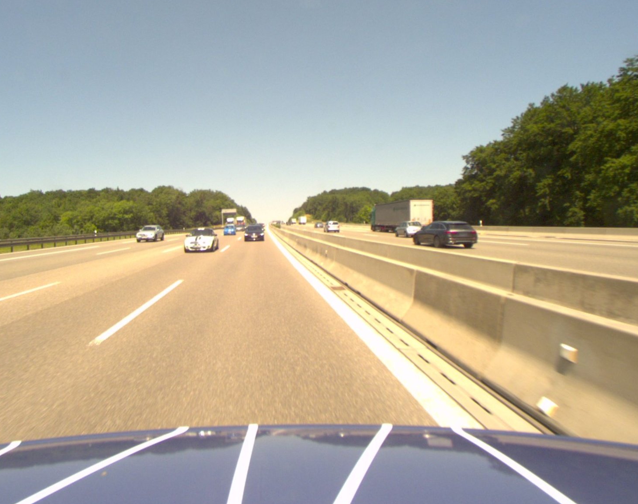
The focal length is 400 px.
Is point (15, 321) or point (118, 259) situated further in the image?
point (118, 259)

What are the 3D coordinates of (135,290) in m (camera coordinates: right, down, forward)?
(-4.94, 1.02, 9.85)

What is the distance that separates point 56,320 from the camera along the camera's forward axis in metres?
6.64

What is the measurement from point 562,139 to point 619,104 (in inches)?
358

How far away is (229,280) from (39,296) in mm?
5006

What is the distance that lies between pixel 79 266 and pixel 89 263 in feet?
4.37

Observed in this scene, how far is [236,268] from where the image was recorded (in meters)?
14.5

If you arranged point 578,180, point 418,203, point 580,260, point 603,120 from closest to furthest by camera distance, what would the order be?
point 580,260, point 418,203, point 603,120, point 578,180

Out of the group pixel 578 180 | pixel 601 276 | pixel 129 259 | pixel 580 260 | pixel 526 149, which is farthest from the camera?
pixel 526 149

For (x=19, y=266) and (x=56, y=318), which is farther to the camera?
(x=19, y=266)

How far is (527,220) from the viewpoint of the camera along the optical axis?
8726 centimetres

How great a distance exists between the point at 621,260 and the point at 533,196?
228 ft

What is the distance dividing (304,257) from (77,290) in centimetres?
1036

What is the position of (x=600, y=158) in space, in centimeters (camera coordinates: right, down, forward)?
(3273, -1146, 5338)

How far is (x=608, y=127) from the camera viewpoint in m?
48.8

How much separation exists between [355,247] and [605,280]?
7.93 m

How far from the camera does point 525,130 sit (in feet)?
252

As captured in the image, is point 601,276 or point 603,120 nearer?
point 601,276

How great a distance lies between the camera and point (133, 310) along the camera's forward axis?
7557mm

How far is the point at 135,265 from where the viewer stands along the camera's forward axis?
1577 cm

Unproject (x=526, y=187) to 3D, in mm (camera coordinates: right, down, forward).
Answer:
(36867, -12133, 80019)

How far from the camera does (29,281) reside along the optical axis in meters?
11.3

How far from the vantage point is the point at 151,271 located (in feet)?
45.4
